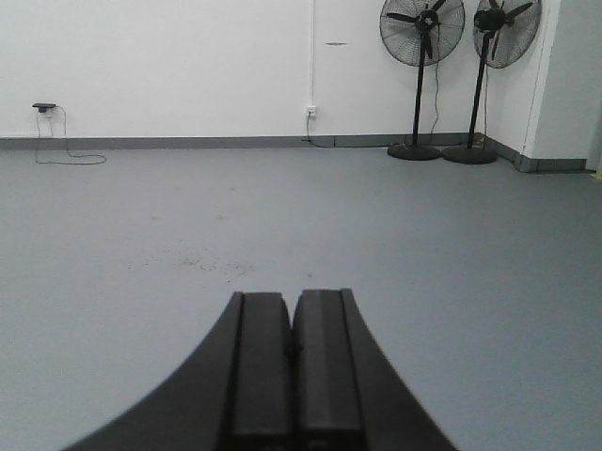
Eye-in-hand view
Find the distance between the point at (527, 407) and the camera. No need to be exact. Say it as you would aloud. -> One hundred twenty-six centimetres
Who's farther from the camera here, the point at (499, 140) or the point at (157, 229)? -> The point at (499, 140)
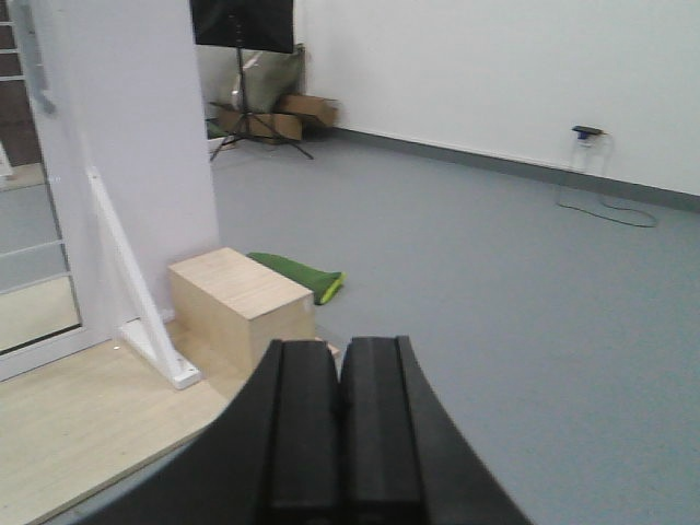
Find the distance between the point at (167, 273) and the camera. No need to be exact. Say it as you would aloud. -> One hundred eighty-two centimetres
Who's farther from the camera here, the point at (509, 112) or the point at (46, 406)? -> The point at (509, 112)
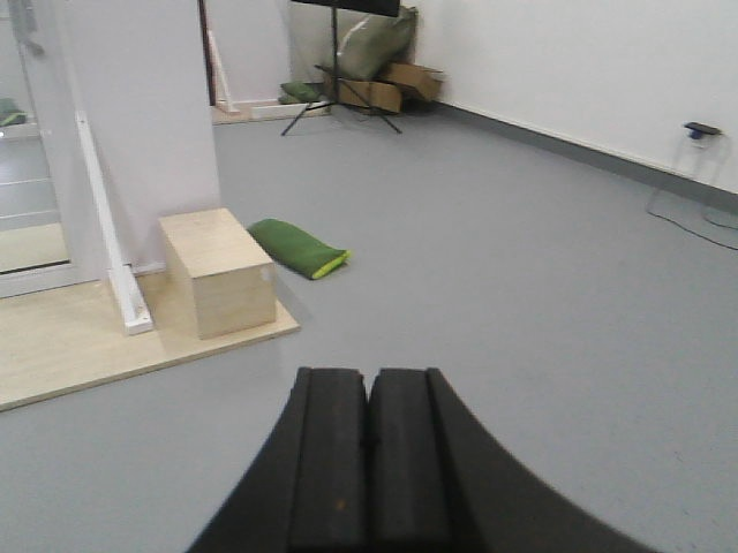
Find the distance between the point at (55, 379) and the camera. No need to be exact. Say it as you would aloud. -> One hundred forty-eight centimetres
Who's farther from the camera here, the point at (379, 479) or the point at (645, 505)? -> The point at (645, 505)
